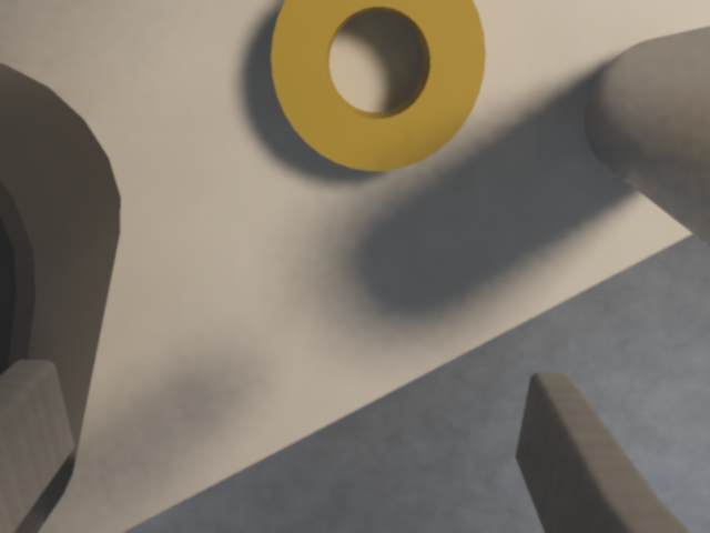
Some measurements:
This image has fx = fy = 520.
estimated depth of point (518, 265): 0.204 meters
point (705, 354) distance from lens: 0.973 meters
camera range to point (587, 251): 0.201 meters
